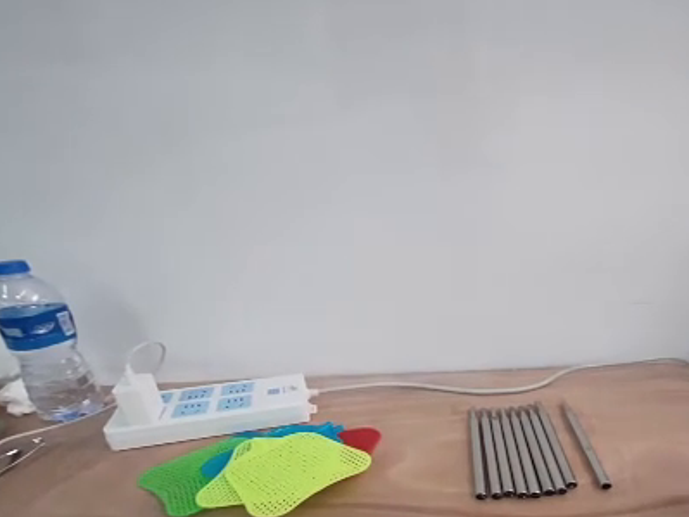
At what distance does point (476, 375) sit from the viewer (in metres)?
0.642

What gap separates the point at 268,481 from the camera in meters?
0.433

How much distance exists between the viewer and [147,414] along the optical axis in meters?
0.565

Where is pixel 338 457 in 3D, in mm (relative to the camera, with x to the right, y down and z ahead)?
(-6, 224, 454)

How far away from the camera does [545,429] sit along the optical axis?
0.487 meters

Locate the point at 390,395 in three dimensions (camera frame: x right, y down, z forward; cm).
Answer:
(5.4, 20.9, 61.7)

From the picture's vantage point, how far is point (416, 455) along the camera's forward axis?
18.35 inches

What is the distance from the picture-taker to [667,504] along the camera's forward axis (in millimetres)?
347

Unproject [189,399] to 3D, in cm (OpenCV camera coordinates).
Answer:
(-16.2, 20.2, 61.1)

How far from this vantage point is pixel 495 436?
48.7 centimetres

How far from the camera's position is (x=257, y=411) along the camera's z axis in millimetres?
576

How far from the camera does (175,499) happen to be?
1.478 ft
